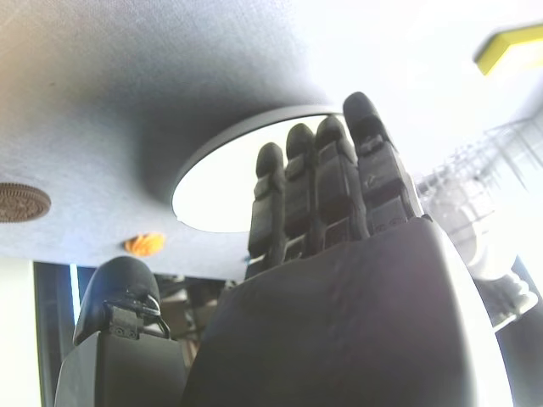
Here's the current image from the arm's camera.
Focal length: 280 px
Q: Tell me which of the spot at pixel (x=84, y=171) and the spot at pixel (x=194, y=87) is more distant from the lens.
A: the spot at pixel (x=84, y=171)
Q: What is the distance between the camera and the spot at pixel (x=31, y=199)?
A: ~0.190 metres
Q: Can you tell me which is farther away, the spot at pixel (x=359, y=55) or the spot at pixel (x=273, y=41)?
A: the spot at pixel (x=359, y=55)
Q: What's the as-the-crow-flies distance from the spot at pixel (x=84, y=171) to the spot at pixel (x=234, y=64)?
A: ~0.130 metres
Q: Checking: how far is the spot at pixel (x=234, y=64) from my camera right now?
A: ~0.160 metres
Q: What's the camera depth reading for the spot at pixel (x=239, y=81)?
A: ~0.173 metres
